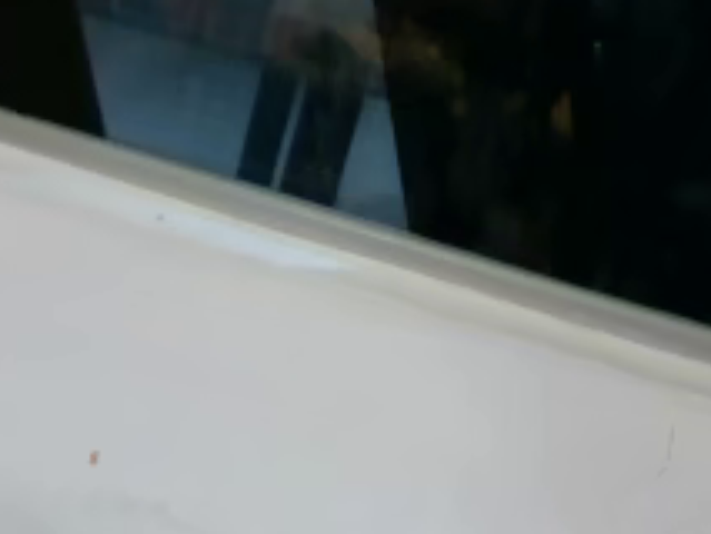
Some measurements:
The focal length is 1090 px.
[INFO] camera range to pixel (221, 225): 67.7 centimetres
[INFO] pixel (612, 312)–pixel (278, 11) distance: 28.0 centimetres
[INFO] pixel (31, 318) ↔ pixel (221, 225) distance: 15.0 centimetres
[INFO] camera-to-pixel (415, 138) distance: 67.7 centimetres
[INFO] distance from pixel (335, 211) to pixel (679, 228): 21.6 centimetres
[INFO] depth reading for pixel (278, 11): 66.0 centimetres
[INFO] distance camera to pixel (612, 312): 68.6 centimetres
